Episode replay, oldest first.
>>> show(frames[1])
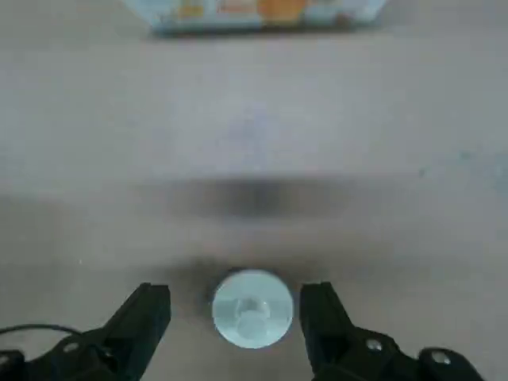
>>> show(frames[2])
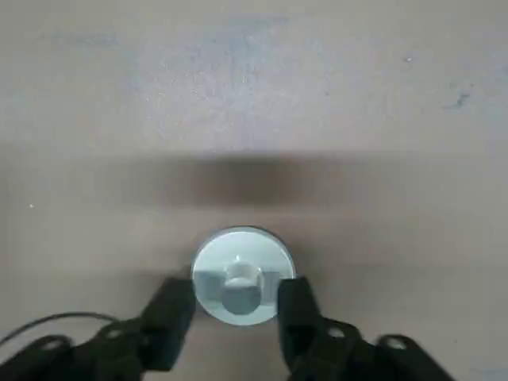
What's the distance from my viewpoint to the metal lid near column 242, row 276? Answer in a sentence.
The metal lid near column 242, row 276 lies at roughly 17.3 centimeters from the camera.
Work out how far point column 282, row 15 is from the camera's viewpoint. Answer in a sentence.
The z-distance from the camera to point column 282, row 15 is 16.1 centimeters.
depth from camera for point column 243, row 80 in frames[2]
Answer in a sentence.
The range from the camera to point column 243, row 80 in frames[2] is 16.7 centimeters.
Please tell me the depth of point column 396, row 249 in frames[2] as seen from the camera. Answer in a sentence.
The depth of point column 396, row 249 in frames[2] is 18.3 centimeters.
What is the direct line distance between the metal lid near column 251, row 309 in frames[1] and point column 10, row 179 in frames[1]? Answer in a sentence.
distance from the metal lid near column 251, row 309 in frames[1] to point column 10, row 179 in frames[1] is roughly 20.6 centimeters
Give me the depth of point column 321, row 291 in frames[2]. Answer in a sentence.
The scene depth at point column 321, row 291 in frames[2] is 18.9 centimeters.
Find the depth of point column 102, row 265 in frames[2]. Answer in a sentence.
Along the camera's viewing axis, point column 102, row 265 in frames[2] is 18.7 centimeters out.
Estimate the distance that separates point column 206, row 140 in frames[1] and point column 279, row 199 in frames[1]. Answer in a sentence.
Going straight from point column 206, row 140 in frames[1] to point column 279, row 199 in frames[1] covers 6.8 centimeters.
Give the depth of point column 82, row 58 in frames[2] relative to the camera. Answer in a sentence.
The image puts point column 82, row 58 in frames[2] at a depth of 16.6 centimeters.
